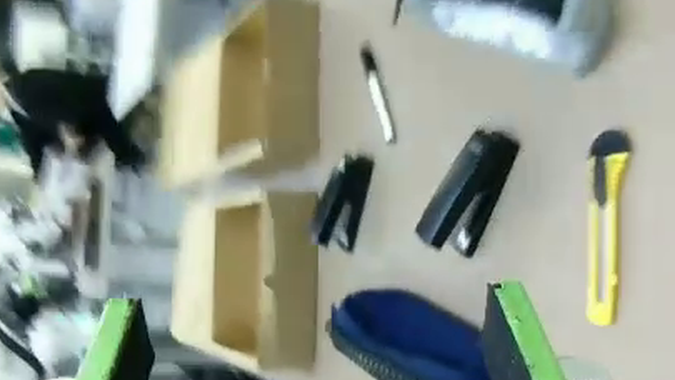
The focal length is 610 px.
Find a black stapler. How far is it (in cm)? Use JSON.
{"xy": [465, 197], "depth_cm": 52.4}
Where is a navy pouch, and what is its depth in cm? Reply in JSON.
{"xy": [420, 350], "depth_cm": 52.4}
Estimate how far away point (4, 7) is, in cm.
529.2
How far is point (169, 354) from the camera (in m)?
2.498
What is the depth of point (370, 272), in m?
0.706
